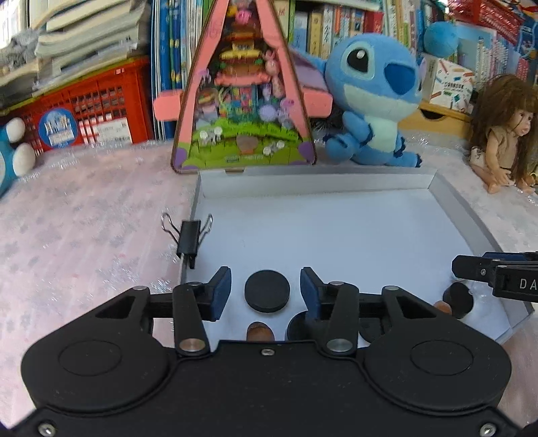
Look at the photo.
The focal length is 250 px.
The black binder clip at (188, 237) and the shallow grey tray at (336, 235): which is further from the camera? shallow grey tray
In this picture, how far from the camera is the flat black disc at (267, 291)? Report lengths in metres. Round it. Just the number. 0.18
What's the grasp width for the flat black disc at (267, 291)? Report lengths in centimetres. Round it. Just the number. 3
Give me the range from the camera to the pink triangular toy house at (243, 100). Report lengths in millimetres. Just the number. 272
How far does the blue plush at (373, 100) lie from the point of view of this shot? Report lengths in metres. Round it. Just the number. 0.26
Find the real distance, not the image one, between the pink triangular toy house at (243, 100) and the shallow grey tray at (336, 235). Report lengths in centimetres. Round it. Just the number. 18
